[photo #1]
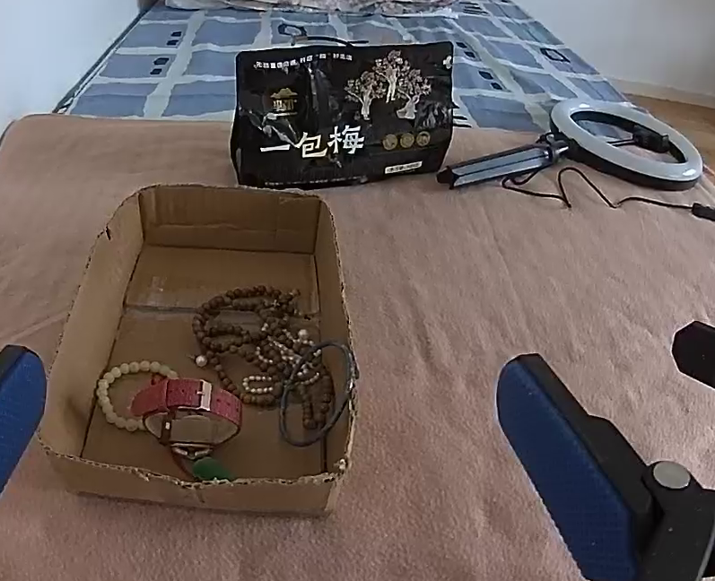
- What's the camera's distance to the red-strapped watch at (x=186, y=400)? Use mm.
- I'd estimate 292 mm.
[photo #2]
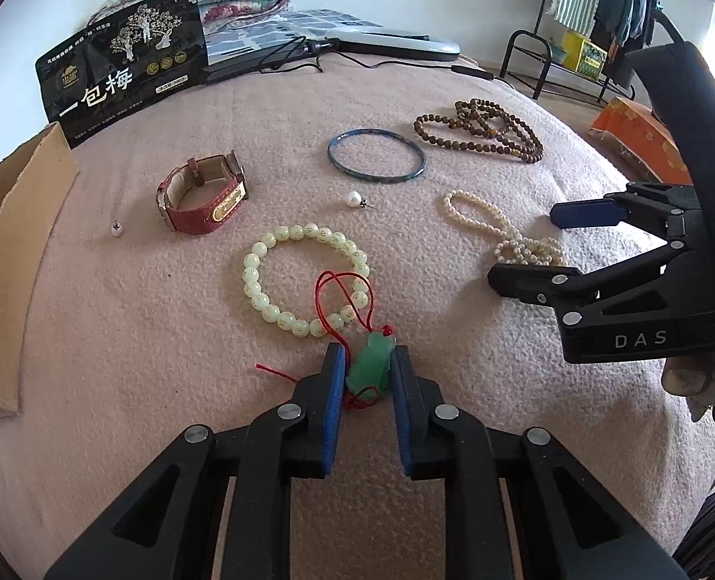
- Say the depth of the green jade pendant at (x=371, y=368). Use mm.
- It's 113 mm away.
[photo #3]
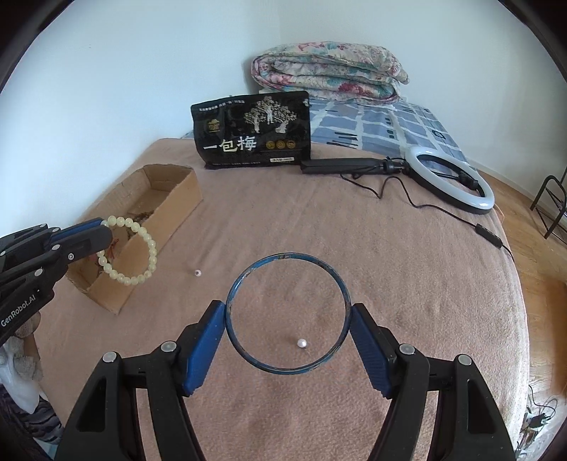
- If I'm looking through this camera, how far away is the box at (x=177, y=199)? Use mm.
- 297 mm.
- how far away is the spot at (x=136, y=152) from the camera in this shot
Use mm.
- The depth is 517 mm.
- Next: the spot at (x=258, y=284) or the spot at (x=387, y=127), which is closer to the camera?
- The spot at (x=258, y=284) is closest.
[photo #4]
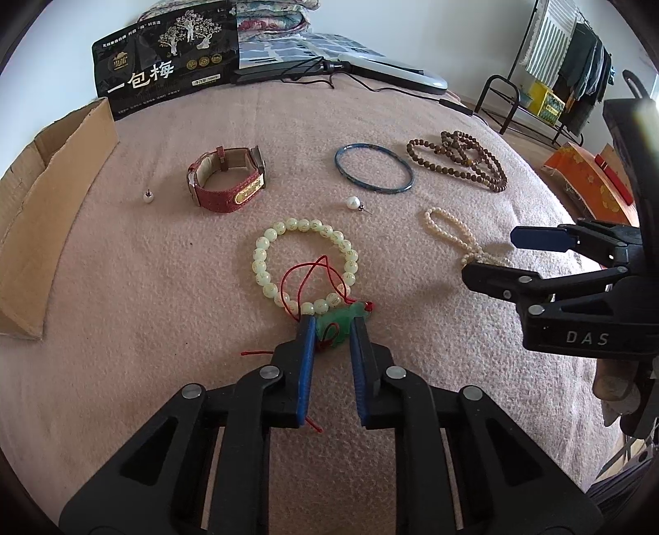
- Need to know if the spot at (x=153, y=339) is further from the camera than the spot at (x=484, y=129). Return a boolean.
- false
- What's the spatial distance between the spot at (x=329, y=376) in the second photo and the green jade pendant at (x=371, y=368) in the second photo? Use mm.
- Just about 23 mm.
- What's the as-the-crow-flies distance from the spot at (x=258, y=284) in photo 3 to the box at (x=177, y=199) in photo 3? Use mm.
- 182 mm or so.
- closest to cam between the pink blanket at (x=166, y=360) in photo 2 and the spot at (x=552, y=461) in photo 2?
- The spot at (x=552, y=461) in photo 2 is nearer.
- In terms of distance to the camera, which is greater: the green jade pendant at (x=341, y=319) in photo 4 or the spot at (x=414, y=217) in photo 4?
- The spot at (x=414, y=217) in photo 4 is the farther one.
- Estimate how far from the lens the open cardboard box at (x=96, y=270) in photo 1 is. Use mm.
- 369 mm or so.
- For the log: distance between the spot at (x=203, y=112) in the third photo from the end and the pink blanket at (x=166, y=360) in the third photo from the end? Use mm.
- ~256 mm
